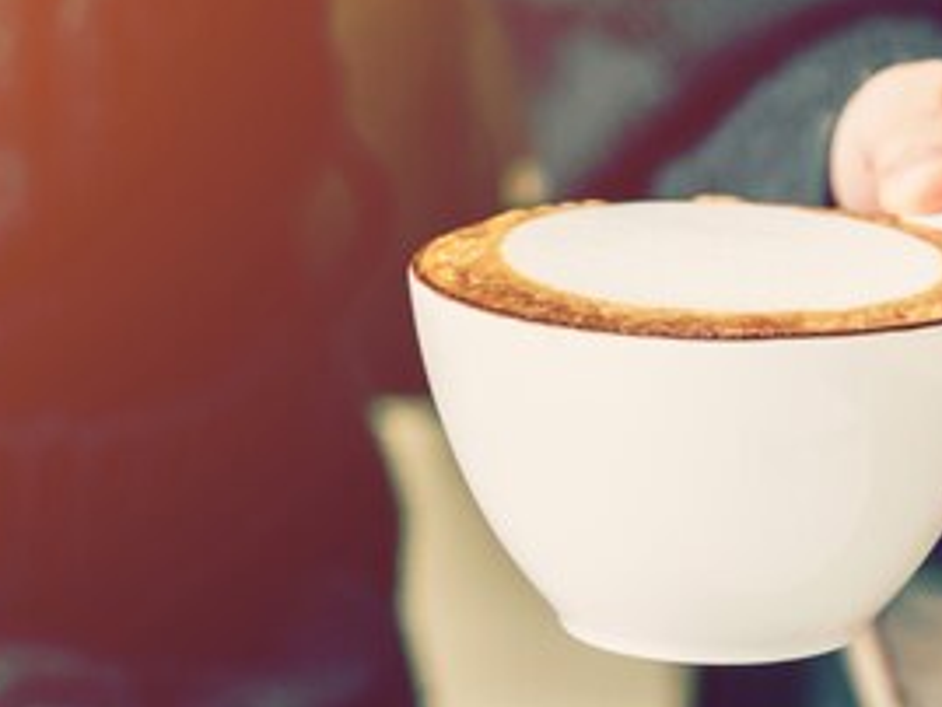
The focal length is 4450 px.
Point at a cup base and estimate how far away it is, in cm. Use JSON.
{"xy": [705, 649], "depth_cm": 77.3}
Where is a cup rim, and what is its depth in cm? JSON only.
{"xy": [597, 316], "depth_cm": 73.8}
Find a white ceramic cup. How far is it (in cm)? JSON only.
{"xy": [719, 411], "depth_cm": 73.2}
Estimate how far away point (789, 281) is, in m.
0.786
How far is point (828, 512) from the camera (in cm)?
74.5
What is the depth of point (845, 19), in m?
1.081
